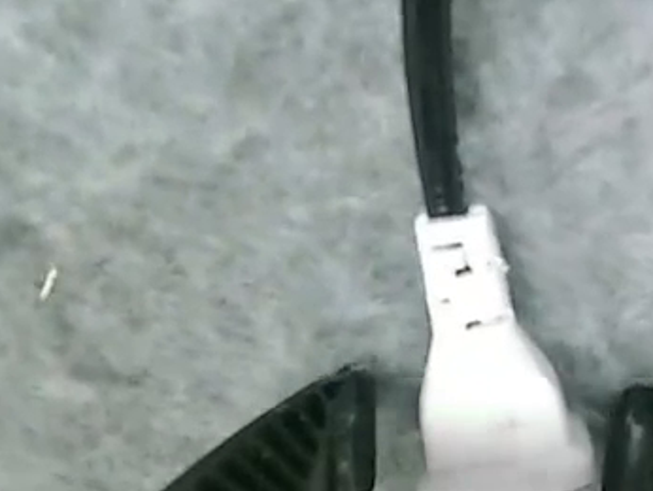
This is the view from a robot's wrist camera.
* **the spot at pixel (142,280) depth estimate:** 12.0 cm
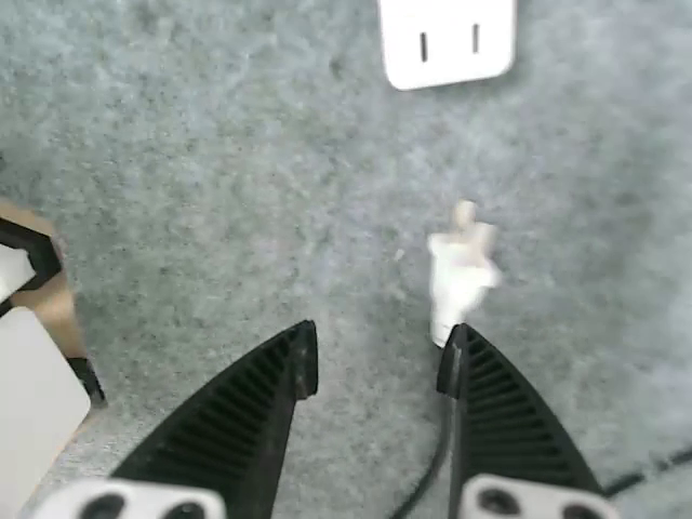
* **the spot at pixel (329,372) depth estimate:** 18.7 cm
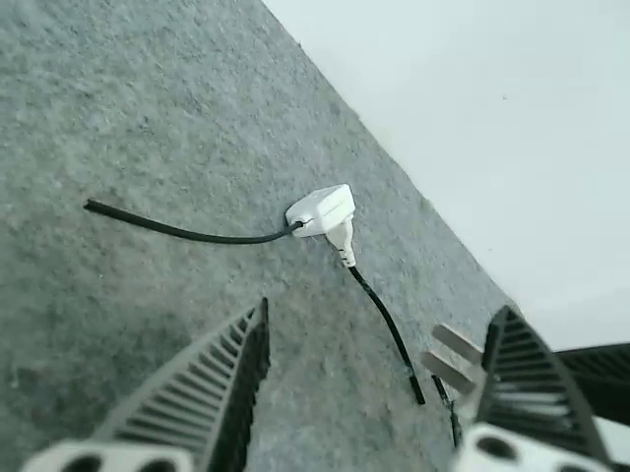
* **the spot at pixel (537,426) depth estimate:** 7.9 cm
